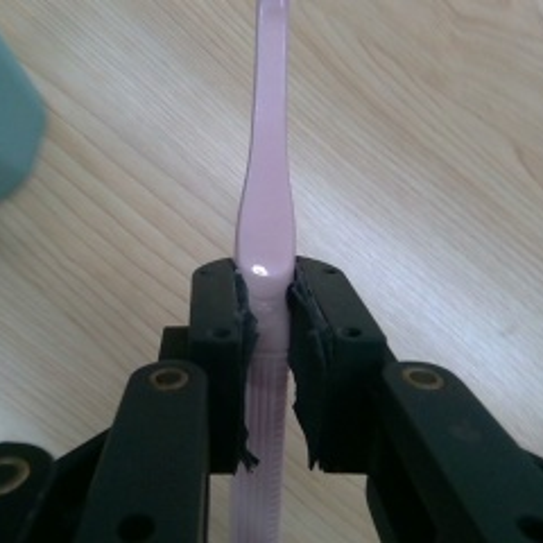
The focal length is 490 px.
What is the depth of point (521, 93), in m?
0.206
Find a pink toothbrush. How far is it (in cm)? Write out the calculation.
Pixel: (265, 216)
Endpoints: (240, 271), (292, 271)
Size in pixels = 292 − 240 = 52 px
Real size ≈ 1.0 cm
Distance = focal length × real size ÷ size in pixels = 490 × 1.0 ÷ 52 = 9.4 cm
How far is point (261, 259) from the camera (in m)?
0.096
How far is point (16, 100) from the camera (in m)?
0.196
